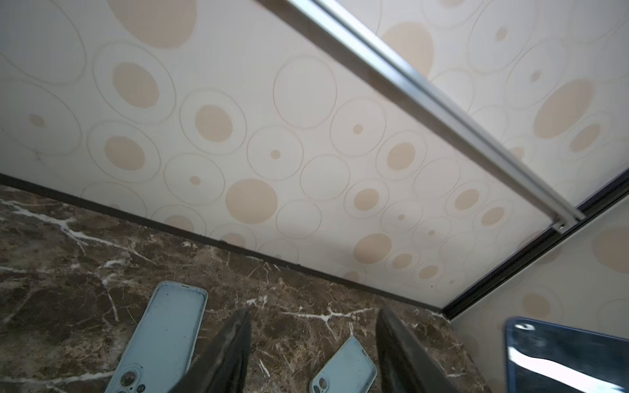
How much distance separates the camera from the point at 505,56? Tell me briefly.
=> Roughly 361mm from the viewpoint.
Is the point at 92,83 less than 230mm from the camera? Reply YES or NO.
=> NO
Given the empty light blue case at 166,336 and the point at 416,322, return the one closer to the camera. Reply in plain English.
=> The empty light blue case at 166,336, by the look of it.
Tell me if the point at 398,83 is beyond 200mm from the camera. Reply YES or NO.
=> YES
